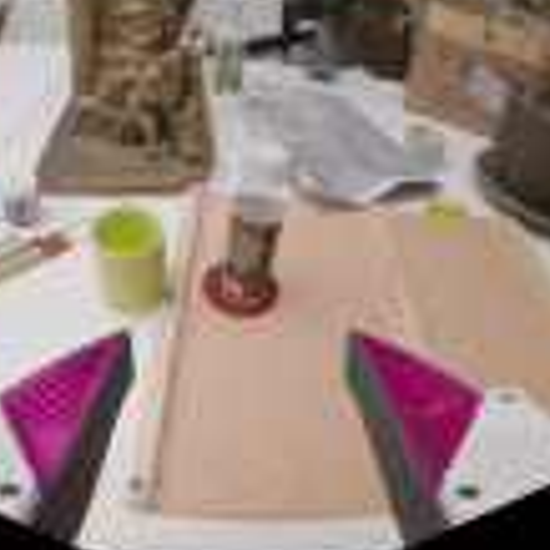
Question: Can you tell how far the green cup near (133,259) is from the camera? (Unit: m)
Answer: 0.415 metres

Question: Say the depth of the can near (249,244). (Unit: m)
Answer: 0.448 metres

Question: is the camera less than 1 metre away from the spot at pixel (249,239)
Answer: Yes

